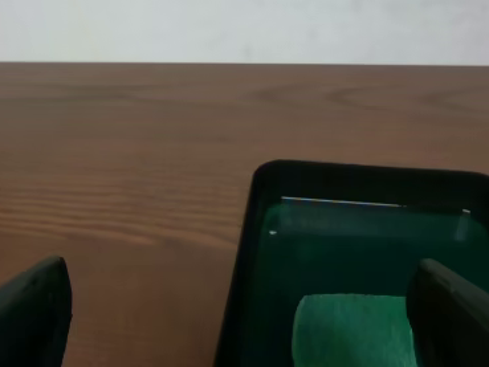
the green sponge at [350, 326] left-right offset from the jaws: Right: 5.9 centimetres.
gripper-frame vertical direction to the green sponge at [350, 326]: Down.
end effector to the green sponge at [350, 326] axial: 8.7 centimetres.
